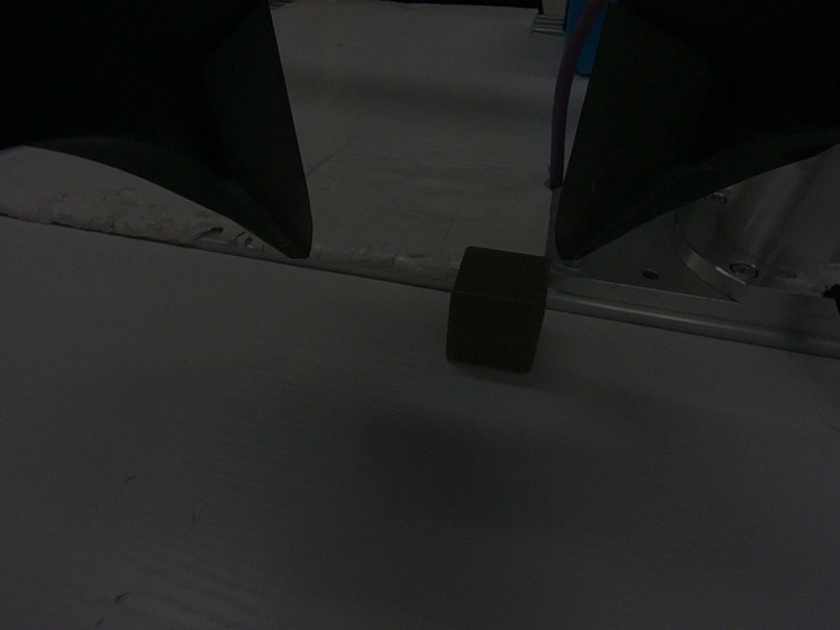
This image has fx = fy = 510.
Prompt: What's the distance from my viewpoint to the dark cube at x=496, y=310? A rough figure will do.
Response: Relative to the camera, the dark cube at x=496, y=310 sits at a depth of 16 cm.

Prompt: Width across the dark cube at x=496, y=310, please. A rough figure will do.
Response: Measured across, the dark cube at x=496, y=310 comes to 3 cm.

